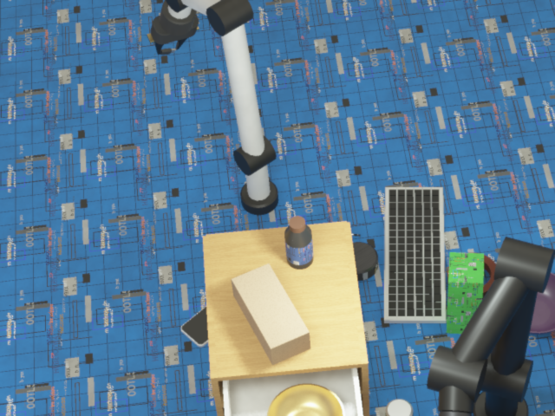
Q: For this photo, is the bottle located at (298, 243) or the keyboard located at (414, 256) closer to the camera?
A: Pretty sure it's the bottle.
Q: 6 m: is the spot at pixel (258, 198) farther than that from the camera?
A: no
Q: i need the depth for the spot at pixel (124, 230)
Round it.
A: Around 3.4 m.
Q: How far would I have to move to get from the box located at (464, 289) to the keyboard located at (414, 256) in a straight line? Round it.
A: Straight line: 0.3 m.
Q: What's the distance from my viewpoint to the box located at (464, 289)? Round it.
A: That's 3.1 m.
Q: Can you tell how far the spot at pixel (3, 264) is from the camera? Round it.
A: It's about 3.4 m away.
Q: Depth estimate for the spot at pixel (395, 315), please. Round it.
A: Estimated at 3.2 m.
